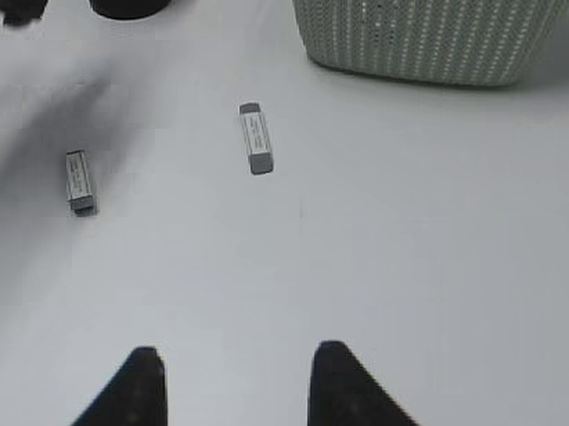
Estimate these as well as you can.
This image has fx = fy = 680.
You point straight at the basket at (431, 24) after moving 13.4 cm to the right and 2.7 cm up.
Only counting the approach direction, the basket is forward of the fingertip plane by 37.3 cm.
